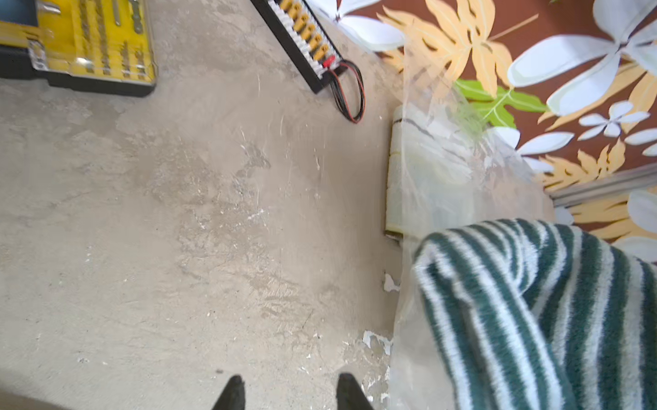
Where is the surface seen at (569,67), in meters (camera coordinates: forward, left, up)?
(0.545, -0.382, 0.206)

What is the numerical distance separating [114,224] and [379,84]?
41.2 cm

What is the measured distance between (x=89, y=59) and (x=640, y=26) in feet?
2.214

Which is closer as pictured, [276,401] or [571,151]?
[276,401]

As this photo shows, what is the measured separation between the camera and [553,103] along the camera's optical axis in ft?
2.009

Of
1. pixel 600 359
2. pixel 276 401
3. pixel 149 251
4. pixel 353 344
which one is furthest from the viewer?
pixel 353 344

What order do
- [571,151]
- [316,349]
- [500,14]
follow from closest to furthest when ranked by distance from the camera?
[316,349], [500,14], [571,151]

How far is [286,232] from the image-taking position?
12.54 inches

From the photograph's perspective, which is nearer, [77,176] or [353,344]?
[77,176]

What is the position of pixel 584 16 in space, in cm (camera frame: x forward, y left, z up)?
(47.4, -34.9, 24.3)

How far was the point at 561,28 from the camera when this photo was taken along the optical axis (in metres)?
0.491

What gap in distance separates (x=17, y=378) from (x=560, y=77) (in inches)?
30.03

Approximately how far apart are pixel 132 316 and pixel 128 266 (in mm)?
36

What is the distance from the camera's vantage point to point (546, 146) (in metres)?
0.719

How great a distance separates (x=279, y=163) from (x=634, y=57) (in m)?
0.570

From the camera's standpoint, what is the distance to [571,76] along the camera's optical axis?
0.561m

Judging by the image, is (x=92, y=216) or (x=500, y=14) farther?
(x=500, y=14)

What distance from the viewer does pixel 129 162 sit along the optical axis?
0.242m

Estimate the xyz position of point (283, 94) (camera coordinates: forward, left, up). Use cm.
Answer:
(36.7, 5.6, 12.4)

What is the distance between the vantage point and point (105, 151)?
9.17 inches

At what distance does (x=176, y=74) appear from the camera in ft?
0.948

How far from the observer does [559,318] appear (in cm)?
21.0

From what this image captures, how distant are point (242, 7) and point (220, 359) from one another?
36.2 cm
